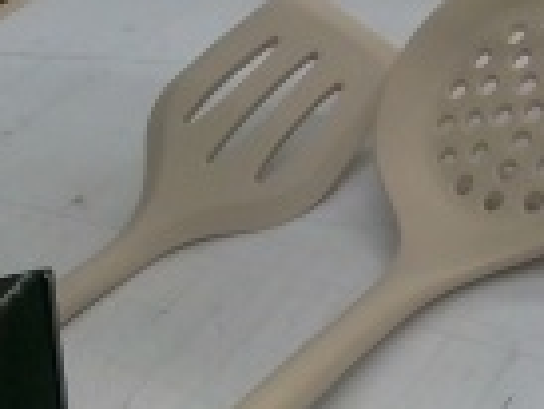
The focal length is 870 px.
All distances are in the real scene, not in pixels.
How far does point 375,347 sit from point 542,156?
3.08 inches

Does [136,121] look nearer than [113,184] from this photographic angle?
No

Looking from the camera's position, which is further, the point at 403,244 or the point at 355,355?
the point at 403,244

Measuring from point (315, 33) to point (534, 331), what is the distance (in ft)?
0.499

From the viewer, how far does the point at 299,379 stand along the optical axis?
0.220 m

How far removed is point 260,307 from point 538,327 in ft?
0.287

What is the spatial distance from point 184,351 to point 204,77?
0.379ft

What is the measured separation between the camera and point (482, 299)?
24.0 cm

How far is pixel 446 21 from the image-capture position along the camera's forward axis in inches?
11.49

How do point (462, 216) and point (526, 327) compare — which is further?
point (462, 216)

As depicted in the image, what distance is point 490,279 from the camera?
0.247 meters

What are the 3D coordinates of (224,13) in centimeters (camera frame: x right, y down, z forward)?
(-2.7, -10.9, 51.2)

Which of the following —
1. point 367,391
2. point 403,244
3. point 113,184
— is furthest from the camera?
point 113,184

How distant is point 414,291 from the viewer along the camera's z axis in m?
0.238

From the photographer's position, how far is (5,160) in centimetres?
43.7

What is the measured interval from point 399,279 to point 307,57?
11.5cm

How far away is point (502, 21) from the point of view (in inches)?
11.06

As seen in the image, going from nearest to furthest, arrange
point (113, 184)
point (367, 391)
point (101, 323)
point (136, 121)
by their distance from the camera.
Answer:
point (367, 391), point (101, 323), point (113, 184), point (136, 121)

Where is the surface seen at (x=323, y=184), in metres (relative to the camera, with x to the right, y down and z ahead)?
(0.018, -0.007, 0.308)

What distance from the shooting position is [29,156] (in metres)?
0.433

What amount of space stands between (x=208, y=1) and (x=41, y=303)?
1.514 ft

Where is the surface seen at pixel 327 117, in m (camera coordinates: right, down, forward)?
(0.020, -0.031, 0.315)

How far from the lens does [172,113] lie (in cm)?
33.0
